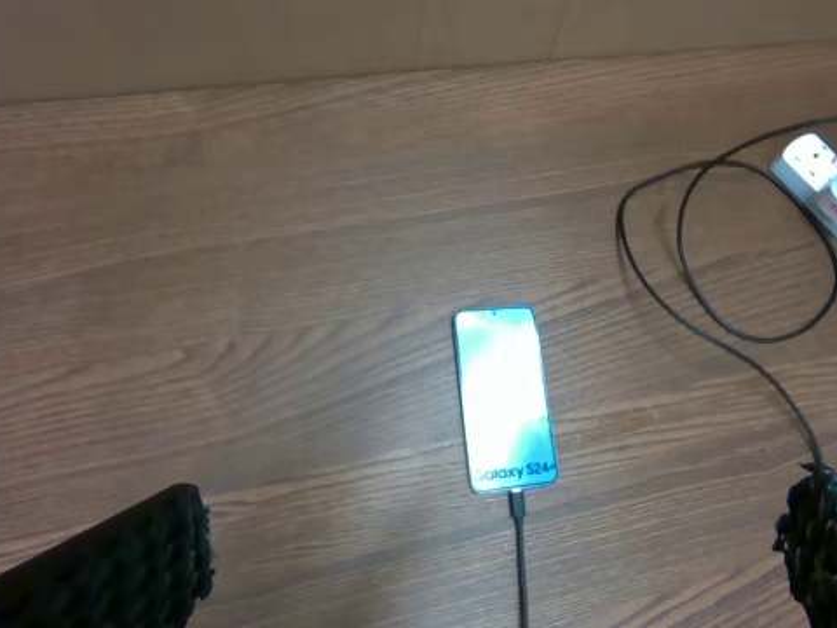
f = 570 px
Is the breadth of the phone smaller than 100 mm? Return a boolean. True
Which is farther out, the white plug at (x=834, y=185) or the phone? white plug
